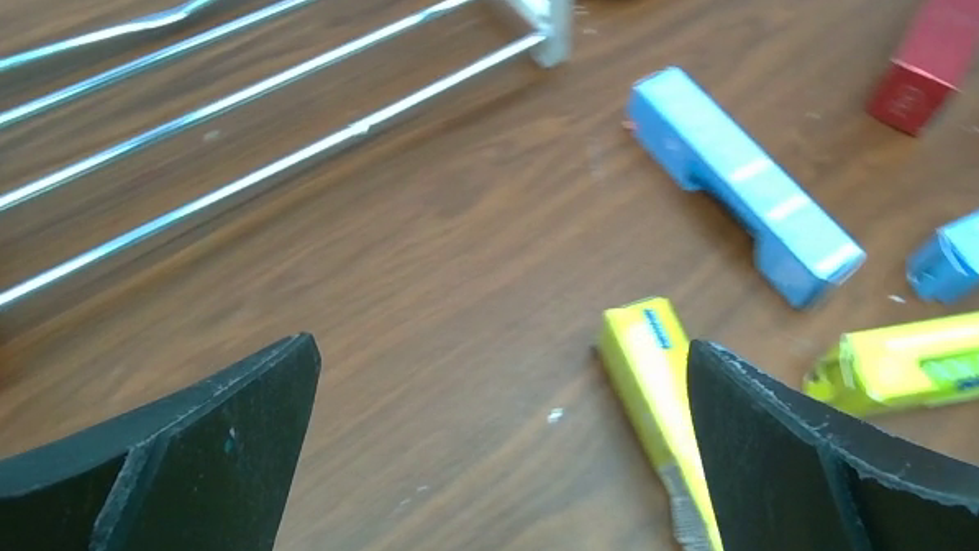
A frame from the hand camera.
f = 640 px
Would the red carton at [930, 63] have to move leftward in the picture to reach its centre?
yes
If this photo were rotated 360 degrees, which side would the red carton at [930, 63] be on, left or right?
right
